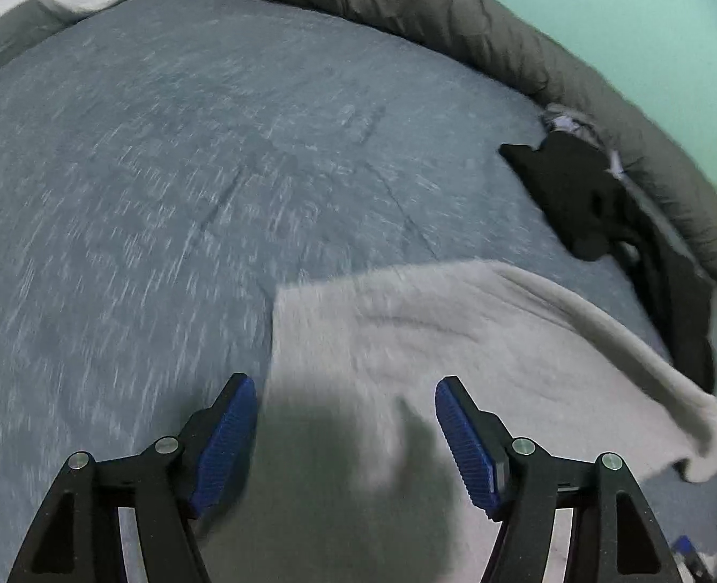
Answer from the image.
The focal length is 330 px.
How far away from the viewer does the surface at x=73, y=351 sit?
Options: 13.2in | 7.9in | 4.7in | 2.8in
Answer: 4.7in
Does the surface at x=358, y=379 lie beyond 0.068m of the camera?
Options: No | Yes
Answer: Yes
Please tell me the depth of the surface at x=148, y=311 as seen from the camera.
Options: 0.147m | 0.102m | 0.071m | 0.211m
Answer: 0.147m
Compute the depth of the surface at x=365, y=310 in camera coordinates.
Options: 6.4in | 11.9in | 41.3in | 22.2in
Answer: 6.4in
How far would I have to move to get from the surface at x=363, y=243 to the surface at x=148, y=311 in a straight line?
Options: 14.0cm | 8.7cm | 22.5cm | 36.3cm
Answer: 14.0cm
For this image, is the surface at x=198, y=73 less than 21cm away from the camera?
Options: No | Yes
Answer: No
